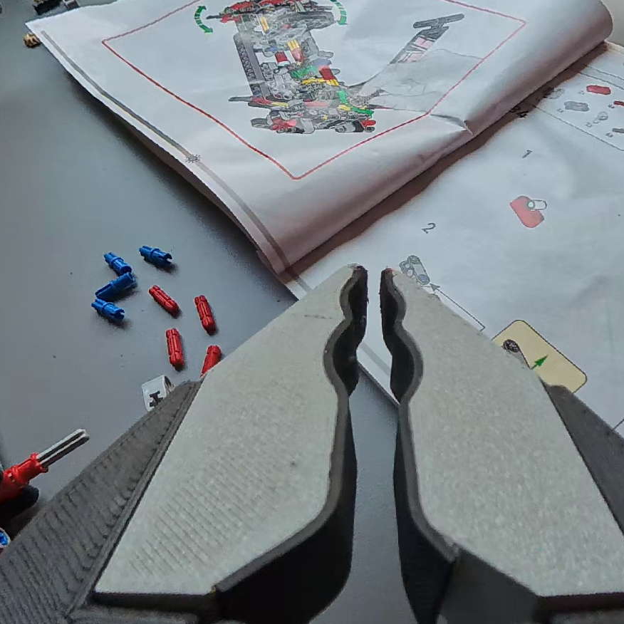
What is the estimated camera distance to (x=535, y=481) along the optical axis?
0.244 feet

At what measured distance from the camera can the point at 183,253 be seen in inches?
9.70

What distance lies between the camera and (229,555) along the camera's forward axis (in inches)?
2.69

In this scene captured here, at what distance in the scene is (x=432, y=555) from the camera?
68 millimetres

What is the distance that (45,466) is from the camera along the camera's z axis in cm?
18.7

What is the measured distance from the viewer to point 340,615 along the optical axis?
0.152m

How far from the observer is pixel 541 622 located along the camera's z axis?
59 mm
